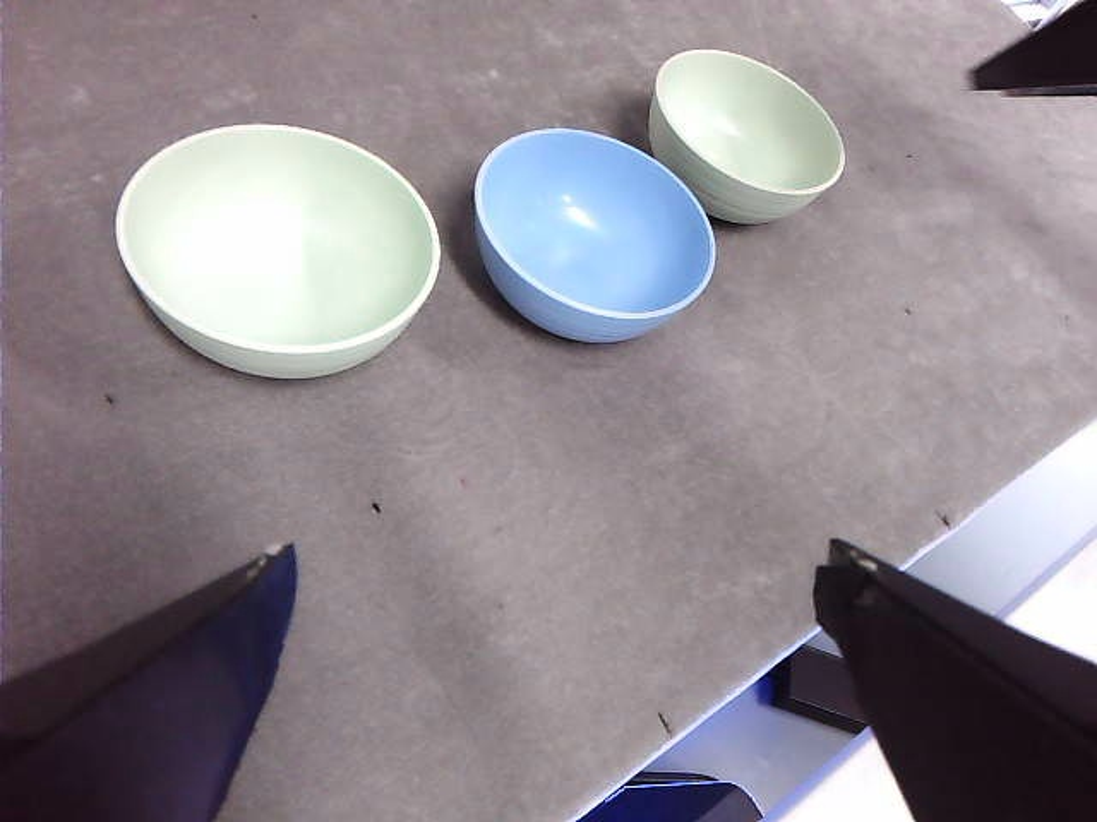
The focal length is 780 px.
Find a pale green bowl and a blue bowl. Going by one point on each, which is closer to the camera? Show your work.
Pale green bowl: pixel (276, 249), depth: about 40.4 cm
Blue bowl: pixel (593, 233), depth: about 47.7 cm
Comparison: 40.4 < 47.7
Closer to the camera: pale green bowl
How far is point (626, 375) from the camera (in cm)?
44.4
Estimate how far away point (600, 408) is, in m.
0.42
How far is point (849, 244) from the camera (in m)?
0.57
